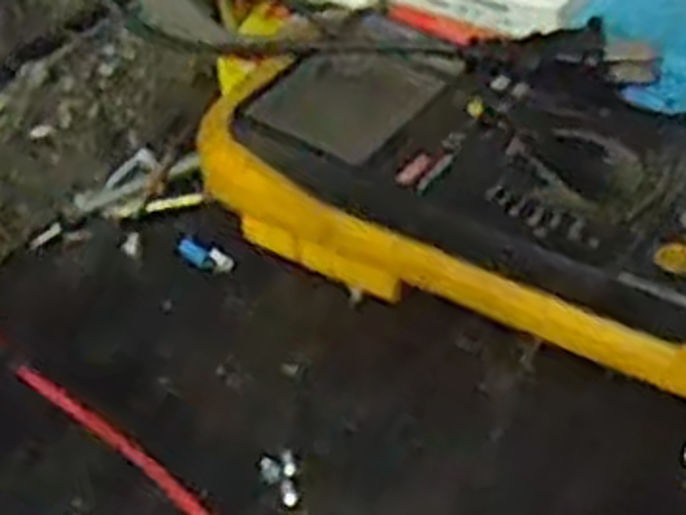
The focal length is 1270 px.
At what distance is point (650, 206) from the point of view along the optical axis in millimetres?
359

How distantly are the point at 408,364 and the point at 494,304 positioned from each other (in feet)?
0.11

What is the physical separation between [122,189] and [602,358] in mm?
192

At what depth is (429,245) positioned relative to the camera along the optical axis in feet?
1.20

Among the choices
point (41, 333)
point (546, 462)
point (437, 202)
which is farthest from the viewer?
point (41, 333)

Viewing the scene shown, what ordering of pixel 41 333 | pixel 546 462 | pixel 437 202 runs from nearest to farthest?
pixel 546 462, pixel 437 202, pixel 41 333

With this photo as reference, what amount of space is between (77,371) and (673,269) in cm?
18.4

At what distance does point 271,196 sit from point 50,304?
0.285 ft

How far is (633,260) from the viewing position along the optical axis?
342mm

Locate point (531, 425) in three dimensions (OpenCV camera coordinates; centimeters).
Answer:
(5.1, 4.6, 34.2)

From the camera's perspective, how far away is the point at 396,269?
0.38m

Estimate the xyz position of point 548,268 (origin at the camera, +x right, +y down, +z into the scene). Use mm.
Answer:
(57, 3, 350)

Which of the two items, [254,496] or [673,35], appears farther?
[673,35]

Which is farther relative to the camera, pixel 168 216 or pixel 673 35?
pixel 168 216

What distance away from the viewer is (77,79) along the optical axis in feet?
1.47

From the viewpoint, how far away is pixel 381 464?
1.125ft

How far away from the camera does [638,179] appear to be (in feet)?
1.22

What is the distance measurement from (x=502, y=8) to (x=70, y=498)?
0.679 feet

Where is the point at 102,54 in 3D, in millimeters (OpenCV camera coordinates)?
(-84, -71, 451)

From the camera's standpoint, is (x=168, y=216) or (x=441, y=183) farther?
(x=168, y=216)

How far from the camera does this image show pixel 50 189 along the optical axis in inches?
17.44

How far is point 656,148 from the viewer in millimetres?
384

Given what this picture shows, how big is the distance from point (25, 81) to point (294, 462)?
0.17m
